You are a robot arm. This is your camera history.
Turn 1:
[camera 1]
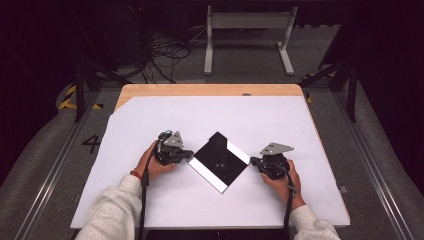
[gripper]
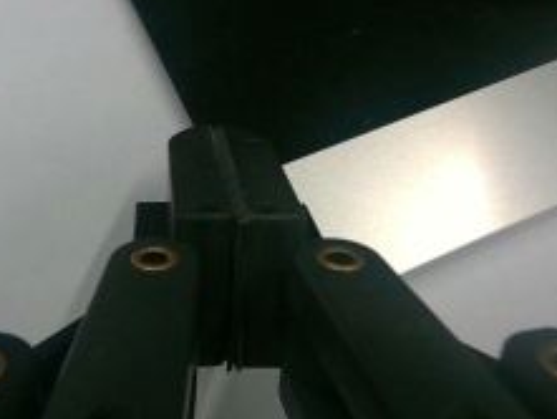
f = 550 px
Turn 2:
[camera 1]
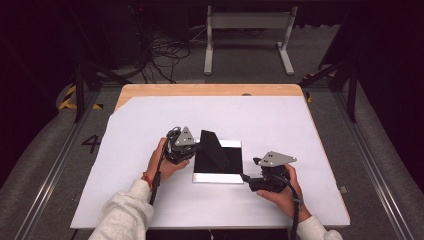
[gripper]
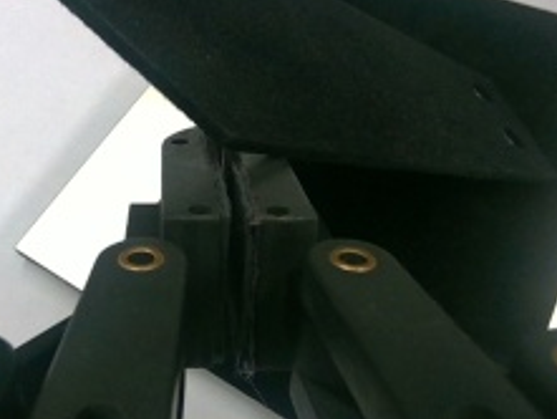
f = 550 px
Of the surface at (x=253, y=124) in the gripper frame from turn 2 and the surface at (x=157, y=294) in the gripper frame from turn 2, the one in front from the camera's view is the surface at (x=157, y=294) in the gripper frame from turn 2.
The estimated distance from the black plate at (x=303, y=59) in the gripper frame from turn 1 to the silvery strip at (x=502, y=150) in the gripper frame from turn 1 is 0.043 m.
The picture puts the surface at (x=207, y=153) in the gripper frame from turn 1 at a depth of 0.096 m.
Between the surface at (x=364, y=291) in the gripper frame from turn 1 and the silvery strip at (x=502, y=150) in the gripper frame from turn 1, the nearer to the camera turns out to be the surface at (x=364, y=291) in the gripper frame from turn 1.
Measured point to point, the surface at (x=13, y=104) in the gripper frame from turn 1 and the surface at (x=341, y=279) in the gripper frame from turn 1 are 0.087 m apart.
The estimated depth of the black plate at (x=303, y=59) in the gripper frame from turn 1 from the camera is 0.118 m.
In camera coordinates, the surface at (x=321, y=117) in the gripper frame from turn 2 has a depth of 0.097 m.
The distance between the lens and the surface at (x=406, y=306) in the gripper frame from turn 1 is 0.069 m.
